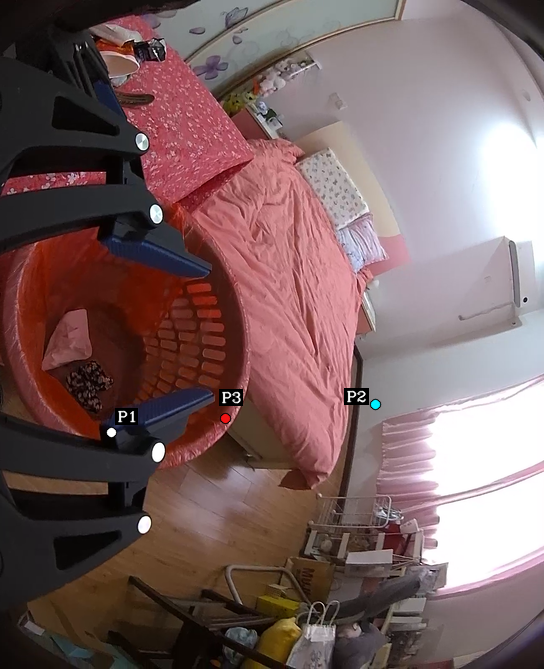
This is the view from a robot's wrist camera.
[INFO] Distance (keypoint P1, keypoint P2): 2.8 metres
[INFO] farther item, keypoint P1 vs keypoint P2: keypoint P2
